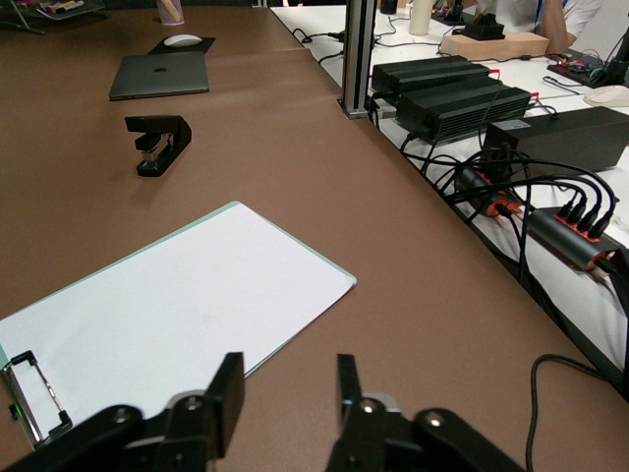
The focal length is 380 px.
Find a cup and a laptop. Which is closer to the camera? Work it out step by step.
Cup: pixel (171, 15), depth ~ 136.1 cm
Laptop: pixel (147, 76), depth ~ 91.0 cm
Compare the depths: 91.0 < 136.1
Answer: laptop
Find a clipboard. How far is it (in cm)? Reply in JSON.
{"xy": [139, 333], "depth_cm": 36.1}
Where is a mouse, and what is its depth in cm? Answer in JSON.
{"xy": [610, 95], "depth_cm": 85.4}
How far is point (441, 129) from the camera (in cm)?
63.9
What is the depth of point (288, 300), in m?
0.397
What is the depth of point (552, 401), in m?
0.317
